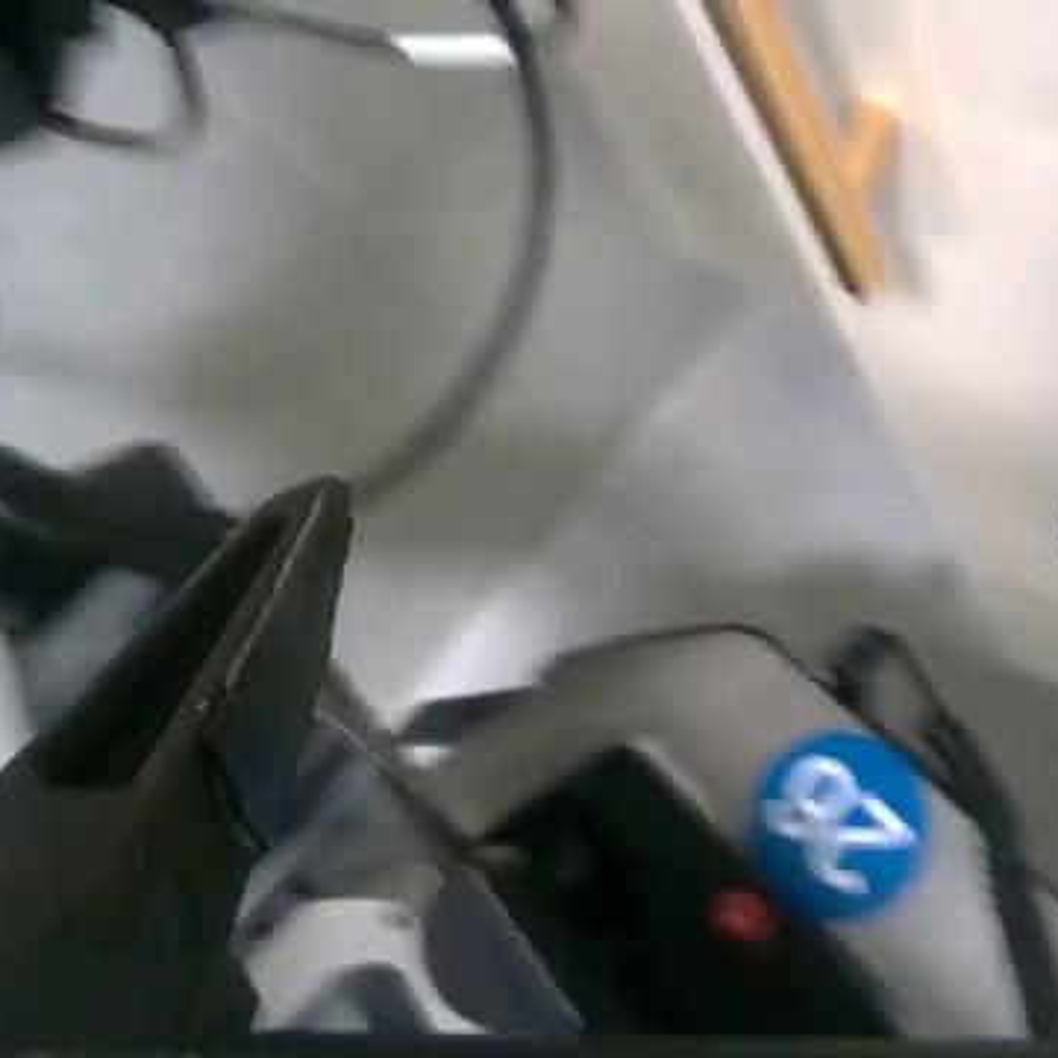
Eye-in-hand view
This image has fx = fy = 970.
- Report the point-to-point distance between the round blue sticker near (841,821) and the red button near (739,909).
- Roughly 72 mm.
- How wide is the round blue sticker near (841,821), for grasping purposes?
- Around 91 mm, I'd say.
